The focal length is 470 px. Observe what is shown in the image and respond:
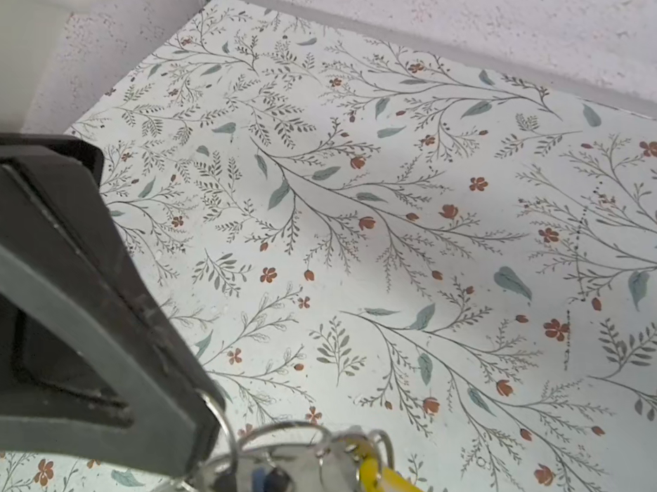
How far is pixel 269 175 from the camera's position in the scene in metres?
0.511

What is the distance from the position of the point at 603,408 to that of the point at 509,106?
28.5cm

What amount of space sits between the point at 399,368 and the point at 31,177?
32.5 centimetres

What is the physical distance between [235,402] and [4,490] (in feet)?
0.683

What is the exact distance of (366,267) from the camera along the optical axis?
1.435 ft

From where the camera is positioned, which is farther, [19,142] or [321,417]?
[321,417]

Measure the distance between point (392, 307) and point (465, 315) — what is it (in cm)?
5.7

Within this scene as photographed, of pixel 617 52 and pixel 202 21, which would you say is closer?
pixel 617 52

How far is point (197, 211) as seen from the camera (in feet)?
1.631

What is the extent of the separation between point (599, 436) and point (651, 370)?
61 millimetres

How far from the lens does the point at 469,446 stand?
0.353 meters

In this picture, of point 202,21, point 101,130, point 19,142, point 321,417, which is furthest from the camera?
point 202,21

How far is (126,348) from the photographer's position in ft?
0.298

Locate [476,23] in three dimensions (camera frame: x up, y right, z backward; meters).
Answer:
(0.241, 0.164, -0.572)

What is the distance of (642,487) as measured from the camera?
13.09 inches

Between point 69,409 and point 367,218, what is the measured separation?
380 mm

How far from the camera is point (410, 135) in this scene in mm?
513

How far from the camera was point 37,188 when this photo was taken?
4.12 inches

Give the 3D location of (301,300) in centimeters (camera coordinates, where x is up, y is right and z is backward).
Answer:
(-4.5, -2.7, -42.6)

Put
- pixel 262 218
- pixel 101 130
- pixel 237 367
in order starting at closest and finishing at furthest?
pixel 237 367 < pixel 262 218 < pixel 101 130

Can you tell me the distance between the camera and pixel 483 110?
518 mm

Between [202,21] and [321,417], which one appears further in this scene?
[202,21]

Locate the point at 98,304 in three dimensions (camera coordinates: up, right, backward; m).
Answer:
(-0.012, -0.048, -0.093)
